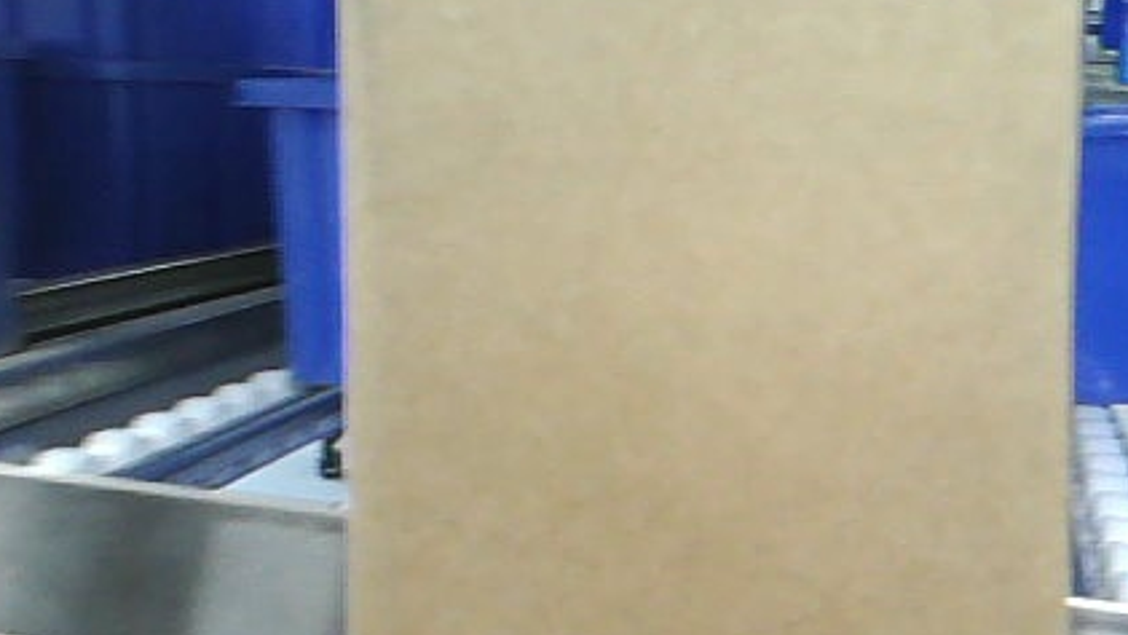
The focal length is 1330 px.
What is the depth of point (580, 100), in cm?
8.5
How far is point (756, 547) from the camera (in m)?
0.09
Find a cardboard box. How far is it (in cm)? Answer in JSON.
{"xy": [708, 411], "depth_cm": 8.6}
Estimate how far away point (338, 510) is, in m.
0.47
